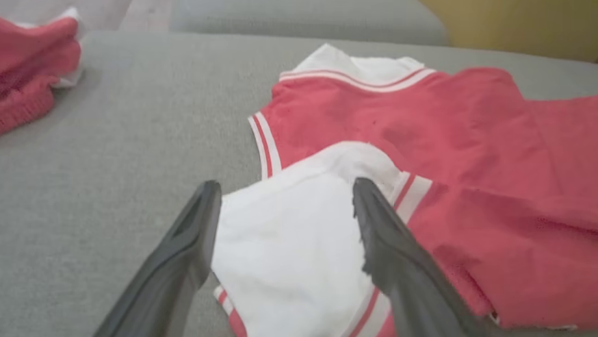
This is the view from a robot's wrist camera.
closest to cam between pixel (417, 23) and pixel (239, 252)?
Pixel (239, 252)
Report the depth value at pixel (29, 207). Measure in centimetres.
19cm
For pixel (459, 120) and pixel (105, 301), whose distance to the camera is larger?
Pixel (459, 120)
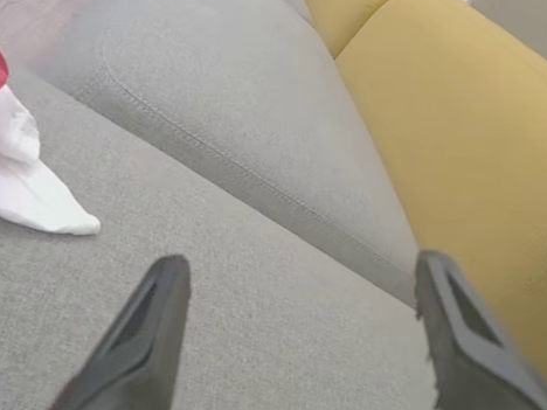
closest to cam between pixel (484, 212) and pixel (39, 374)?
Pixel (39, 374)
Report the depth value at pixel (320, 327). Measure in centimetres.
42cm
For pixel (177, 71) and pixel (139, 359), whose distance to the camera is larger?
Pixel (177, 71)
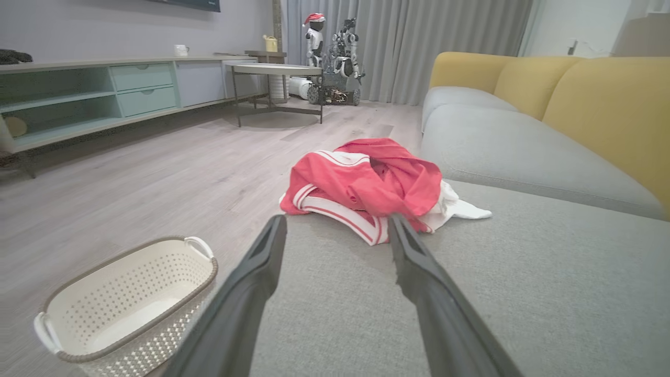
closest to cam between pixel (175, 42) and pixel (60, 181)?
Pixel (60, 181)
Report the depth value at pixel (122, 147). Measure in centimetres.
161cm
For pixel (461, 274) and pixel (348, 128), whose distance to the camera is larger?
Pixel (348, 128)
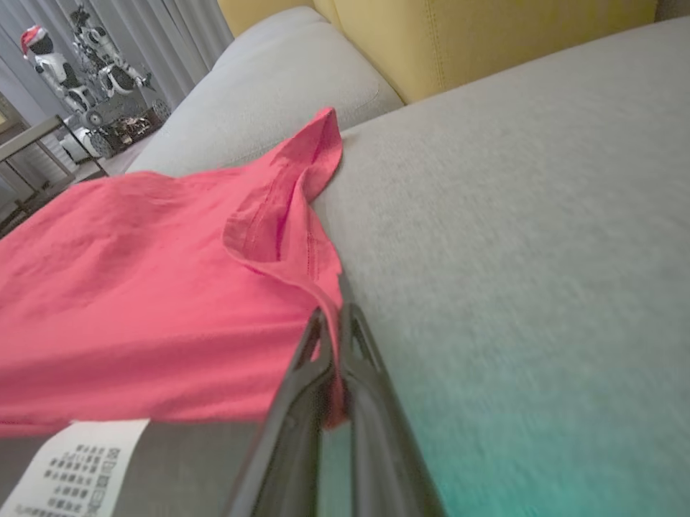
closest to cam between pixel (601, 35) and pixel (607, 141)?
Pixel (607, 141)
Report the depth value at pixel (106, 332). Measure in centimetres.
16cm
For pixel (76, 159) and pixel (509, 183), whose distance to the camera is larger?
Pixel (76, 159)
